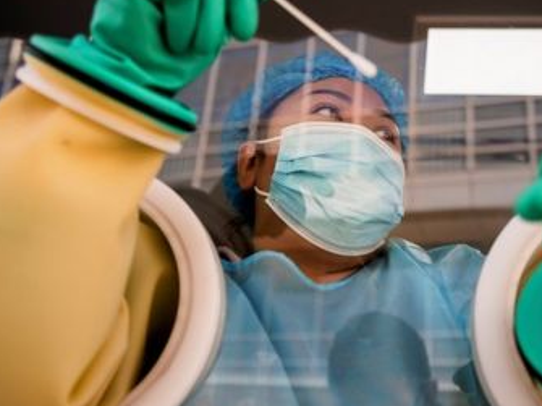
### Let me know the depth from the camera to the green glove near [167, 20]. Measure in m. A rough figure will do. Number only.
0.69

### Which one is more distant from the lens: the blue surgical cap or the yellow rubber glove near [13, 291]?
blue surgical cap

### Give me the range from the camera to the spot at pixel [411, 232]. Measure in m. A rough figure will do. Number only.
0.89

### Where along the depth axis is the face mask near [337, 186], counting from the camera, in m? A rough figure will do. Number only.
0.86

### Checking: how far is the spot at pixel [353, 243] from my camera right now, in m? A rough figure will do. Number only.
0.86

